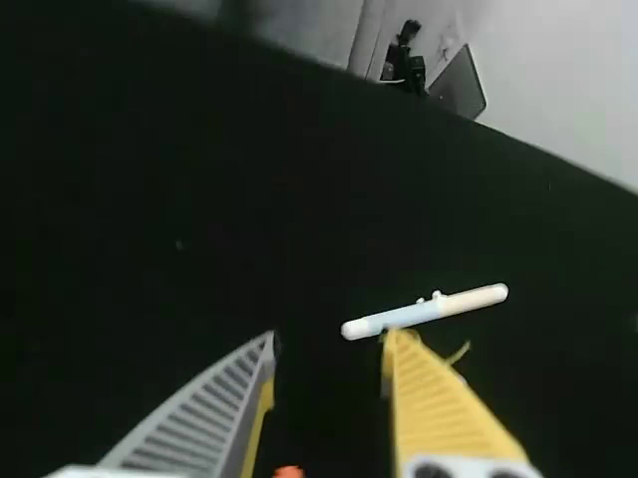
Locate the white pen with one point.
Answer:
[424,312]

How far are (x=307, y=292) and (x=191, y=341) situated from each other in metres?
0.07

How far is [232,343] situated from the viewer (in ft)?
0.68

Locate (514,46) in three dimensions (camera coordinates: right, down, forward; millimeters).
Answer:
(533, -486, 1173)

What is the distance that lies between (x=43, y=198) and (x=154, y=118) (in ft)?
0.27

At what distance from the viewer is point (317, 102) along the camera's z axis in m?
0.33

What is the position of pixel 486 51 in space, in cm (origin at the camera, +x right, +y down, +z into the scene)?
(50.1, -51.4, 127.5)

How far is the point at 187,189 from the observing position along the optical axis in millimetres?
268

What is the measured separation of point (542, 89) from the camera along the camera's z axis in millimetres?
1038

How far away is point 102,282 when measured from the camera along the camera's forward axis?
0.20 meters

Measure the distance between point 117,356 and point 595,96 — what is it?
1018 mm

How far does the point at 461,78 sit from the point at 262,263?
4.256 feet

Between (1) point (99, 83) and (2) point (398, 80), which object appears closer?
(1) point (99, 83)

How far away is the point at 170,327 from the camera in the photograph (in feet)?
0.66

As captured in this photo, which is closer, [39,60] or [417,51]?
[39,60]

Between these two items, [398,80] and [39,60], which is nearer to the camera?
[39,60]

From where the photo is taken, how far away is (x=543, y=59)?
41.96 inches

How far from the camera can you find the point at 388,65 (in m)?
1.71
